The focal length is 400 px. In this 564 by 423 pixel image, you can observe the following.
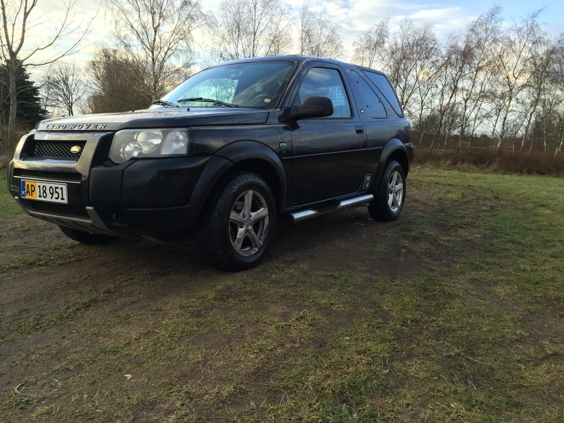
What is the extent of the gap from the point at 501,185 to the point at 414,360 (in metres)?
10.1

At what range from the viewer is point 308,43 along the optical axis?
2228 centimetres

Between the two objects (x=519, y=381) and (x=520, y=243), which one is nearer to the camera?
(x=519, y=381)

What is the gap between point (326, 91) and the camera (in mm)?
4293

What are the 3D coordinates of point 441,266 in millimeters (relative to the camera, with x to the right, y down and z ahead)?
(1421, 495, 3581)

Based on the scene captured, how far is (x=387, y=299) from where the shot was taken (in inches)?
111

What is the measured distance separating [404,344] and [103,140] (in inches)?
91.1

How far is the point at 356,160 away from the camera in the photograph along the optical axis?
4558 mm

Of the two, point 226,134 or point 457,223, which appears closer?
point 226,134

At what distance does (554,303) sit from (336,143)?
233cm

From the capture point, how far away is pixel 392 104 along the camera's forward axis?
5.59m

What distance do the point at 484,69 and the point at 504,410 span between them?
27.6 meters

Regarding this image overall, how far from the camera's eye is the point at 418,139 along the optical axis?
24510 mm

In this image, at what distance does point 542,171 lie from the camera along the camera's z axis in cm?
1902

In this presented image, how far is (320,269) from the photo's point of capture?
11.3ft

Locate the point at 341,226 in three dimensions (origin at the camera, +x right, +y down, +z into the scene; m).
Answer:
(0.77, 0.19, 5.18)

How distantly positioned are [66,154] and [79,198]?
42 cm

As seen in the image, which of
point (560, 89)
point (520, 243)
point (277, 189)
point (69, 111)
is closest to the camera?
point (277, 189)

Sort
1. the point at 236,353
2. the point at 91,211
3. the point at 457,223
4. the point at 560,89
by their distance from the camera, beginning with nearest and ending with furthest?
the point at 236,353
the point at 91,211
the point at 457,223
the point at 560,89

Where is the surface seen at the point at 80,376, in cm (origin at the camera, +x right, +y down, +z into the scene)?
(-96, 79, 192)

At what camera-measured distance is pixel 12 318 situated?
99.2 inches

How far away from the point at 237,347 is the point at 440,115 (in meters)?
26.5
